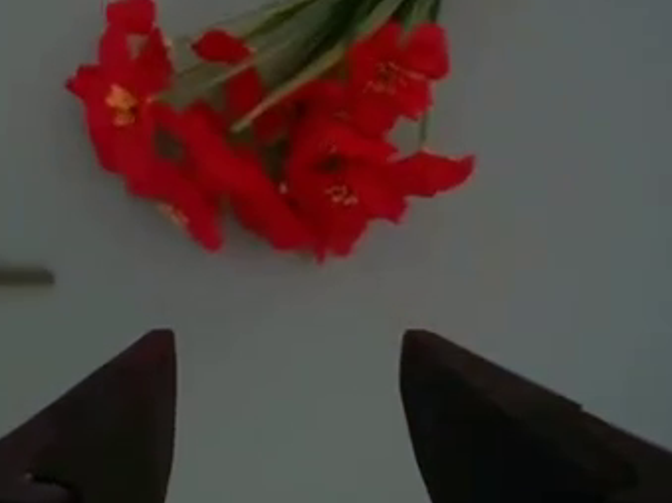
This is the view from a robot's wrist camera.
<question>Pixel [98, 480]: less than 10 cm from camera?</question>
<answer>Yes.</answer>
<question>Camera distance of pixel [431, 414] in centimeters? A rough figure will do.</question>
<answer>Roughly 10 cm.</answer>
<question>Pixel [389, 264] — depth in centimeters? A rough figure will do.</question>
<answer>Roughly 25 cm.</answer>
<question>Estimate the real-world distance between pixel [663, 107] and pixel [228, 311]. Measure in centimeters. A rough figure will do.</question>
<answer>Roughly 21 cm.</answer>
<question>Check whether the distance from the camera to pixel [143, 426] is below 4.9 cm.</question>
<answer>No.</answer>
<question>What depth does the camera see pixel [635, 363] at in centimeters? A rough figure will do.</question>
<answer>Roughly 29 cm.</answer>
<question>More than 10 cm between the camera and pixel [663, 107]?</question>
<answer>Yes.</answer>
